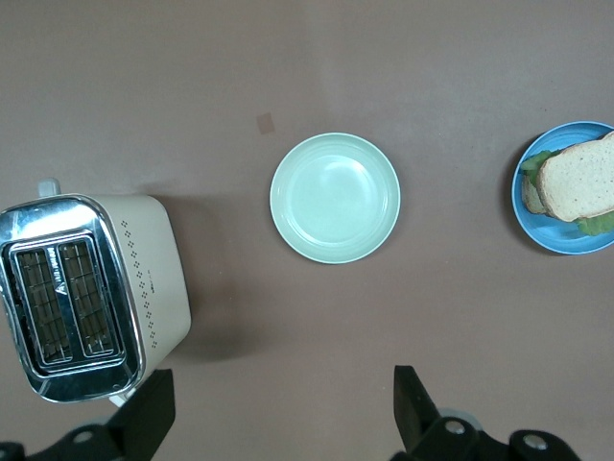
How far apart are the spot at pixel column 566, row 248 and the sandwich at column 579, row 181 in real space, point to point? 110 mm
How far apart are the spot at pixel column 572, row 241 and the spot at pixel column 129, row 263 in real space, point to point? 643 mm
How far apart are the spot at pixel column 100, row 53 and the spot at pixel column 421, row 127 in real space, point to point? 519 mm
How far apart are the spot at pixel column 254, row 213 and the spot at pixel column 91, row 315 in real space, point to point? 268 mm
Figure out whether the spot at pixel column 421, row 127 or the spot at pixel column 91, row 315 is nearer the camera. the spot at pixel column 91, row 315
